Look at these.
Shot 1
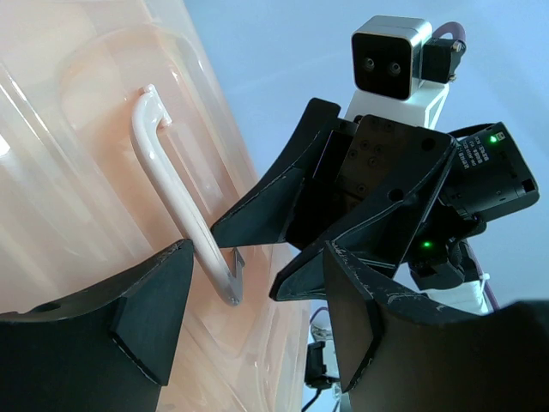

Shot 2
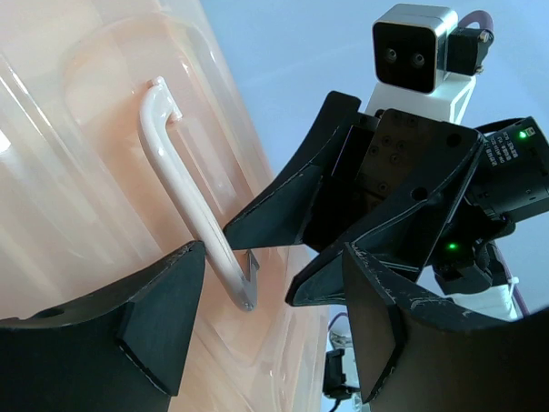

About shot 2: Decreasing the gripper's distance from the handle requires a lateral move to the left.
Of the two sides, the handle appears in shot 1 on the left.
